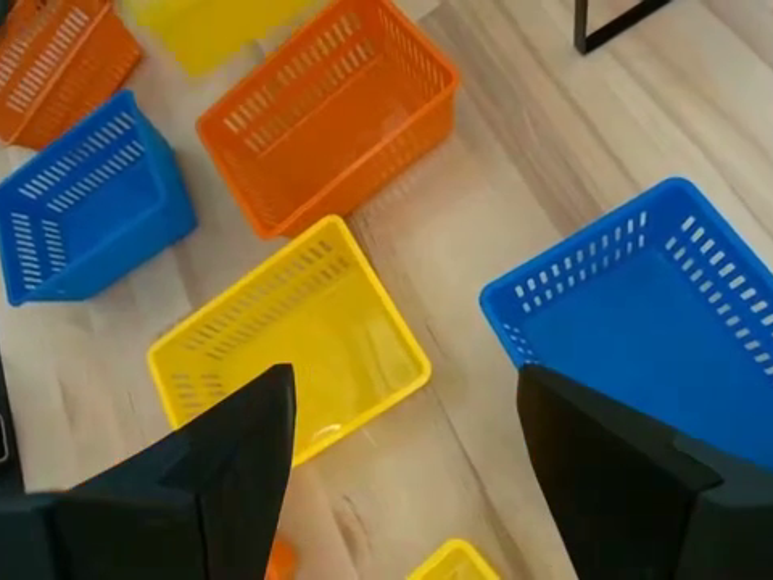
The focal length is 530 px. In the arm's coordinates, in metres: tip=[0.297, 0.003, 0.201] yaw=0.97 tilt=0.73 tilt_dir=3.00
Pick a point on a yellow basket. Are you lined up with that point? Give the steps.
Yellow basket: pixel (306, 314)
Going straight down, the gripper lands at: (517, 421)
Gap right in the image ≈ -0.133 m
Gap up in the image ≈ 0.072 m
Image right, in the arm's axes = (cos(yaw), sin(yaw)) = (cos(0.97), sin(0.97)) = (0.565, 0.825)
Image up, in the arm's axes = (-sin(yaw), cos(yaw)) = (-0.825, 0.565)
Move = gap right · image right + gap up · image up = -0.133 · (0.565, 0.825) + 0.072 · (-0.825, 0.565) = (-0.135, -0.069) m
Target = tip + move = (0.297, 0.003) + (-0.135, -0.069) = (0.162, -0.066) m
Distance to move = √((-0.135)² + (-0.069)²) = 0.152 m
Lined up (within 0.02 m)? 0.152 ≥ 0.02, so no
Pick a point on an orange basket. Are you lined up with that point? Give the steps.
Orange basket: pixel (338, 111)
Going straight down, the gripper lands at: (517, 421)
Gap right in the image ≈ -0.112 m
Gap up in the image ≈ 0.225 m
Image right, in the arm's axes = (cos(yaw), sin(yaw)) = (cos(0.97), sin(0.97)) = (0.565, 0.825)
Image up, in the arm's axes = (-sin(yaw), cos(yaw)) = (-0.825, 0.565)
Move = gap right · image right + gap up · image up = -0.112 · (0.565, 0.825) + 0.225 · (-0.825, 0.565) = (-0.249, 0.035) m
Target = tip + move = (0.297, 0.003) + (-0.249, 0.035) = (0.048, 0.038) m
Distance to move = √((-0.249)² + 0.035²) = 0.251 m
Lined up (within 0.02 m)? 0.251 ≥ 0.02, so no
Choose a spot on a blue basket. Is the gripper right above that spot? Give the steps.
Blue basket: pixel (90, 207)
Going straight down, the gripper lands at: (517, 421)
Gap right in the image ≈ -0.347 m
Gap up in the image ≈ 0.184 m
Image right, in the arm's axes = (cos(yaw), sin(yaw)) = (cos(0.97), sin(0.97)) = (0.565, 0.825)
Image up, in the arm's axes = (-sin(yaw), cos(yaw)) = (-0.825, 0.565)
Move = gap right · image right + gap up · image up = -0.347 · (0.565, 0.825) + 0.184 · (-0.825, 0.565) = (-0.348, -0.182) m
Target = tip + move = (0.297, 0.003) + (-0.348, -0.182) = (-0.051, -0.179) m
Distance to move = √((-0.348)² + (-0.182)²) = 0.393 m
Lined up (within 0.02 m)? 0.393 ≥ 0.02, so no
